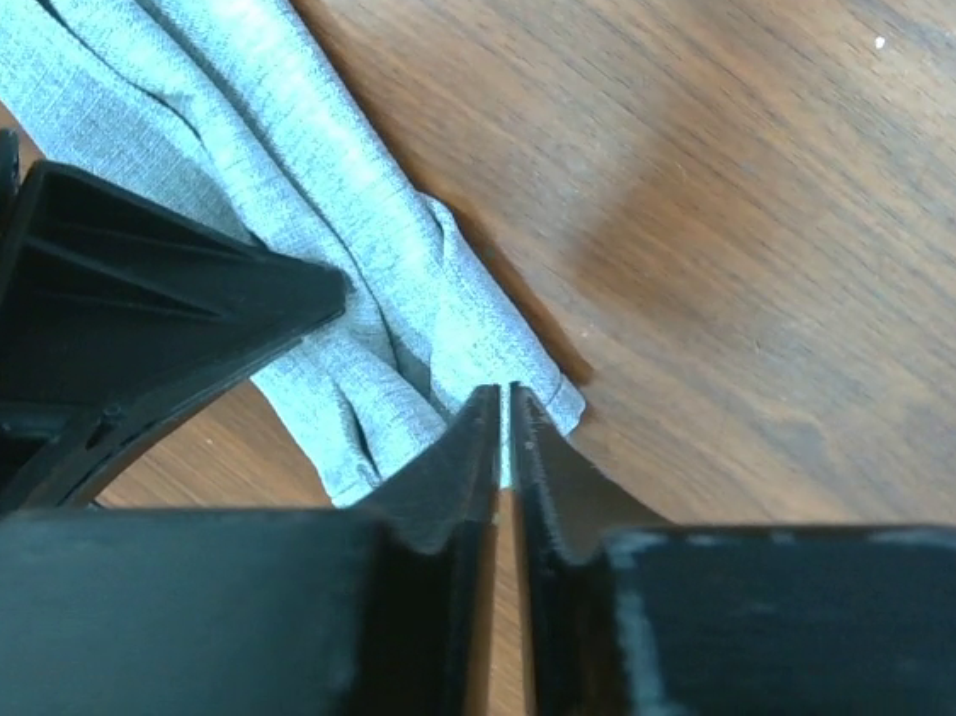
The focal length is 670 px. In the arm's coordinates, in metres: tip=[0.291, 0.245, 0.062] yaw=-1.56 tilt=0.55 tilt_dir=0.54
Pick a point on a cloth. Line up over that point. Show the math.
Cloth: pixel (126, 26)
Going straight down, the gripper lands at: (557, 313)
Gap right in the image ≈ -0.118 m
Gap up in the image ≈ 0.078 m
Image right, in the arm's axes = (cos(yaw), sin(yaw)) = (cos(-1.56), sin(-1.56)) = (0.011, -1.000)
Image up, in the arm's axes = (-sin(yaw), cos(yaw)) = (1.000, 0.011)
Move = gap right × image right + gap up × image up = -0.118 × (0.011, -1.000) + 0.078 × (1.000, 0.011) = (0.077, 0.119) m
New position = tip + move = (0.291, 0.245) + (0.077, 0.119) = (0.368, 0.364) m
Distance to move = √(0.077² + 0.119²) = 0.142 m
Lined up already (within 0.02 m)? 0.142 ≥ 0.02, so no
